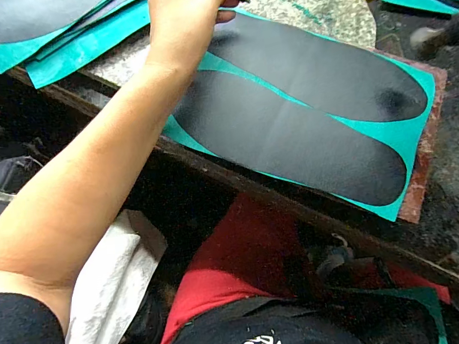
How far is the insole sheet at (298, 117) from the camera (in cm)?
31.3
